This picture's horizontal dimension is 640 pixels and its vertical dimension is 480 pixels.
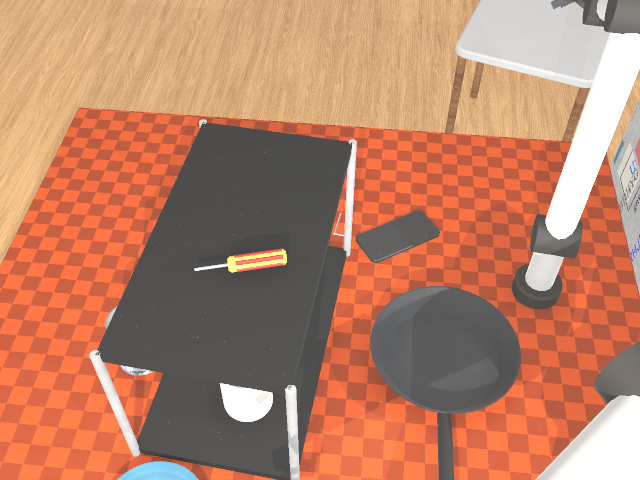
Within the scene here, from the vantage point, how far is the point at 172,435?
3.596 ft

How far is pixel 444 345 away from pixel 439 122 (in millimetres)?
1656

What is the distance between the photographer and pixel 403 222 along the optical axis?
1391 mm

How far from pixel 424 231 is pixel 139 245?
535 millimetres

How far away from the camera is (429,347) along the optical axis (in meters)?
1.213

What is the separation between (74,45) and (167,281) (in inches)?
94.61

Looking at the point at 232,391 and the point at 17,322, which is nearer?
the point at 232,391

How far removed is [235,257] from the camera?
959 mm

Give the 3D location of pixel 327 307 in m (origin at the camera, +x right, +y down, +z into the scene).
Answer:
(0.013, 0.116, 1.252)

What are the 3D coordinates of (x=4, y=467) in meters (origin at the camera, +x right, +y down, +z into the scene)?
(-0.466, 0.336, 1.077)

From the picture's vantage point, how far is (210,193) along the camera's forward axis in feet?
3.503

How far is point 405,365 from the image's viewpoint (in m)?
1.190

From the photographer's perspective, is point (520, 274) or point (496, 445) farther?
point (520, 274)

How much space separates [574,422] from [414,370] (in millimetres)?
257

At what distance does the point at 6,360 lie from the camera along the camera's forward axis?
1.197 m

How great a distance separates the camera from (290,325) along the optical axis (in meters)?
0.917

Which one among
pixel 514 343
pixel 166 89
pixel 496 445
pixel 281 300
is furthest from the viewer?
pixel 166 89
